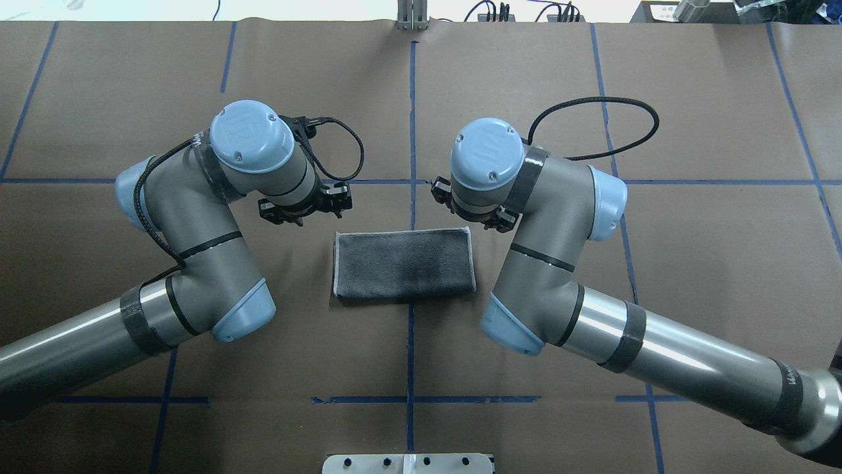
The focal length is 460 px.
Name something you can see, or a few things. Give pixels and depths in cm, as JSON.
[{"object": "silver metal cylinder", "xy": [687, 11], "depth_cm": 108.2}, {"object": "black flat box", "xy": [646, 12], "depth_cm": 111.3}, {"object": "aluminium frame post", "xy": [412, 14], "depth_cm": 99.0}]
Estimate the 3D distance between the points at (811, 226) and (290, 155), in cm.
95.3
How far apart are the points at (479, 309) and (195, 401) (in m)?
0.496
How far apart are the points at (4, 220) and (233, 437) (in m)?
0.604
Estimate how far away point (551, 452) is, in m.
0.732
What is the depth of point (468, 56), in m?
1.006
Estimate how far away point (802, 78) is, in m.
0.993
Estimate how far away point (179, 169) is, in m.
0.488
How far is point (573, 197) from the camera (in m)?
0.487
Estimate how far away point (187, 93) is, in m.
0.972
